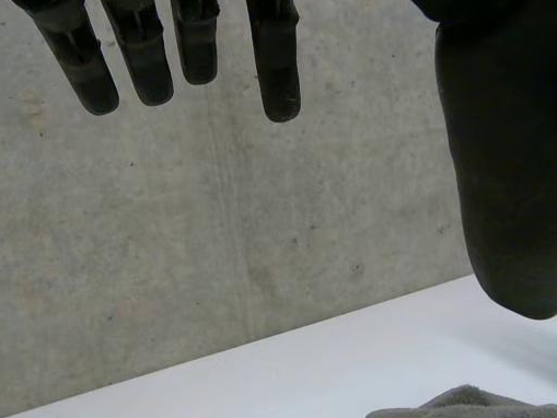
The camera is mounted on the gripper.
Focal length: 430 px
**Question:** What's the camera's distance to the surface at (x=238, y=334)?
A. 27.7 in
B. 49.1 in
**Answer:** A. 27.7 in

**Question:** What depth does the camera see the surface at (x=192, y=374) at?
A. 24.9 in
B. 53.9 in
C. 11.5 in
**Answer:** A. 24.9 in

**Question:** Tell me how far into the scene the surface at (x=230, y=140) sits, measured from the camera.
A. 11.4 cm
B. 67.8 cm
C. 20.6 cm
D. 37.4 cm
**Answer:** B. 67.8 cm

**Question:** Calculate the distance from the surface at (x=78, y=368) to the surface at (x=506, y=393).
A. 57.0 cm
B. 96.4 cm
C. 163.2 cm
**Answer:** A. 57.0 cm

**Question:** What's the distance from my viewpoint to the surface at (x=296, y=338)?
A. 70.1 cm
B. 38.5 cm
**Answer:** A. 70.1 cm

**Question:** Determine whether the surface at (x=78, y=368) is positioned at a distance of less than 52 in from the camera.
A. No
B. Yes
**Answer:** B. Yes

